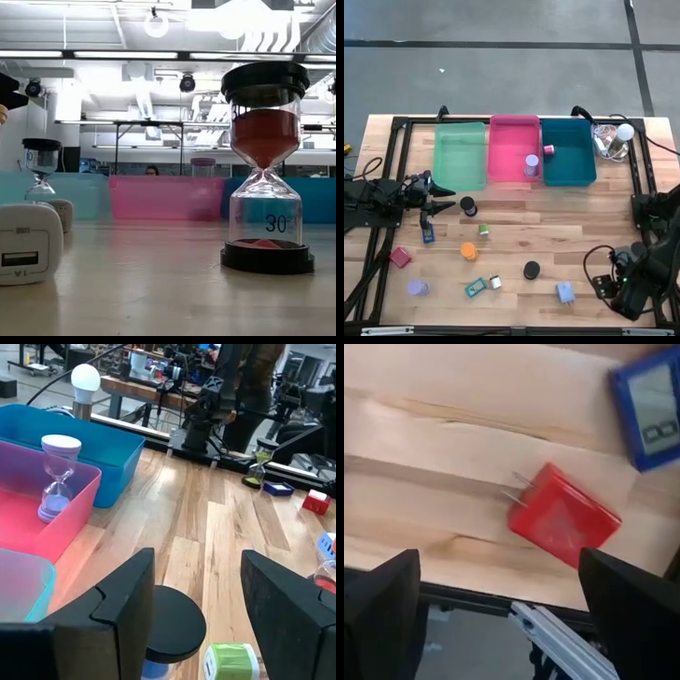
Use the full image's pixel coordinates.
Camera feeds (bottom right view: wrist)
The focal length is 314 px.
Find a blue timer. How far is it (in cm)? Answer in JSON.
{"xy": [654, 418], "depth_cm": 19.0}
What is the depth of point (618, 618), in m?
0.08
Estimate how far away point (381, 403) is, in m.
0.20
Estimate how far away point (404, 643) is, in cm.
8.8
